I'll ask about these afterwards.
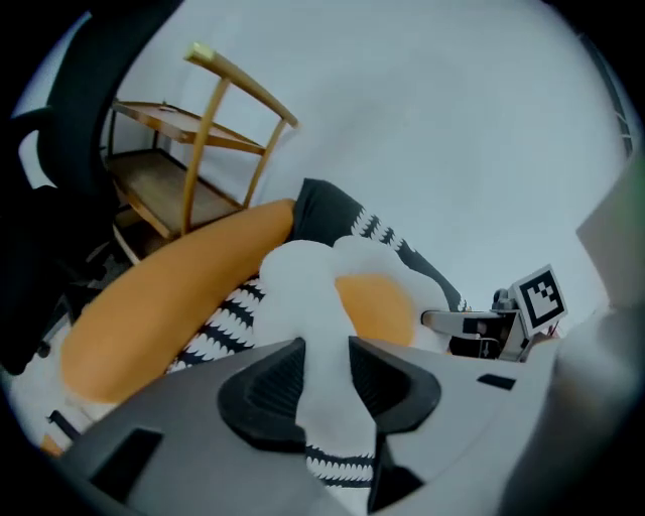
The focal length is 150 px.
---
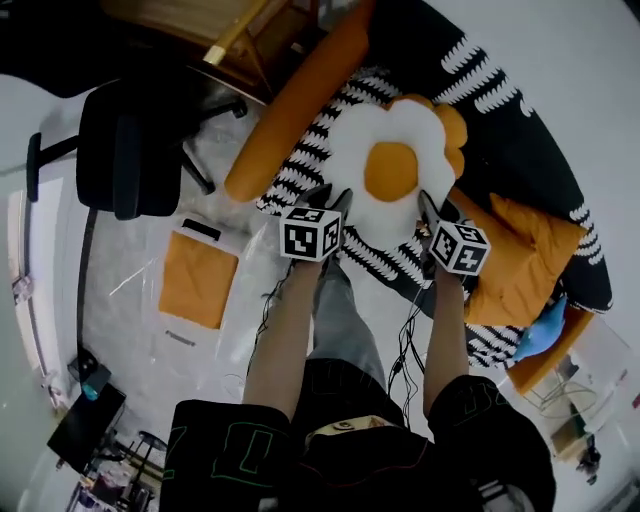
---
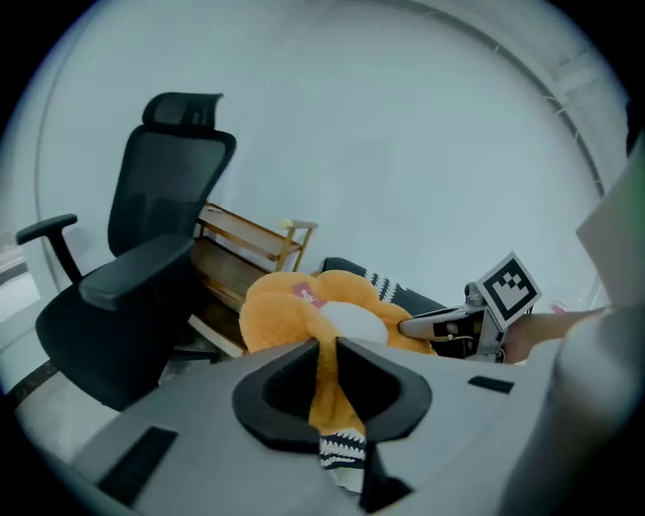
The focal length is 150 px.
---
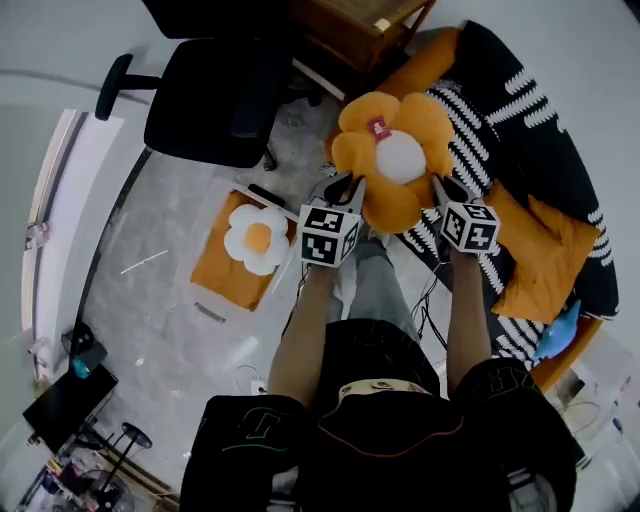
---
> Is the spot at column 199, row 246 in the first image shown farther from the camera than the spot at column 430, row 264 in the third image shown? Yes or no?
no
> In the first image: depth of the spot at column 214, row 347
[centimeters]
22.6
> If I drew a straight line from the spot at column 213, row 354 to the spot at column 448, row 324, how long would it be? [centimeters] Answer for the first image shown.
37.8
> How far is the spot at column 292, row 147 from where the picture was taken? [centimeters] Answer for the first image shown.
43.3
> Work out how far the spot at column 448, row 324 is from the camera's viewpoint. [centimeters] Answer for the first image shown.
14.7
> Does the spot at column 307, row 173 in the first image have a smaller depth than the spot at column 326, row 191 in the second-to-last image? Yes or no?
yes
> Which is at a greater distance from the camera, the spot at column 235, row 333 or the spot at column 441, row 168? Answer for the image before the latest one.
spot at column 235, row 333
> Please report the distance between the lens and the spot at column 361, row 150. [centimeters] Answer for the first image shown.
39.7
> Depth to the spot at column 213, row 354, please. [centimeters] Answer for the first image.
22.0
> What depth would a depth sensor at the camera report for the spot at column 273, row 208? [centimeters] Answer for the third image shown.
77.9
